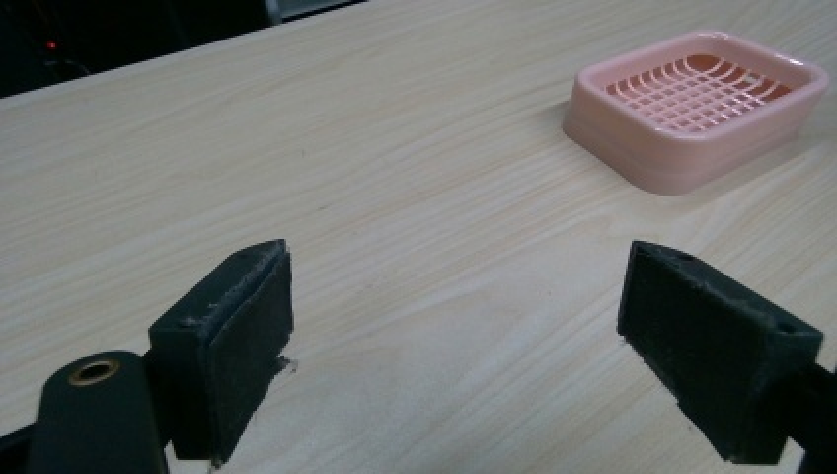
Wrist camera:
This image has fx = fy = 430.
(1) Please work out how wide the ribbed pink tray is. Round it.
Solution: 0.13 m
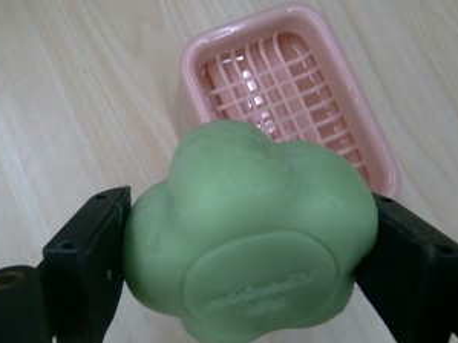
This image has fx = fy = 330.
(2) Please work out how wide the green soap is. Round it.
Solution: 0.06 m
